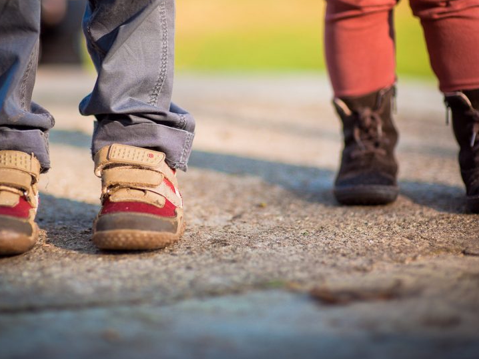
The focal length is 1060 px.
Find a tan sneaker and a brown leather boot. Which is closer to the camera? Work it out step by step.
Tan sneaker: pixel (136, 200), depth ≈ 103.6 cm
Brown leather boot: pixel (367, 150), depth ≈ 122.8 cm
Comparison: 103.6 < 122.8
Answer: tan sneaker
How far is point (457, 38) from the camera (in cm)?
117.5
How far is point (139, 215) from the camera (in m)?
1.018
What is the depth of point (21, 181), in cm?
103.4
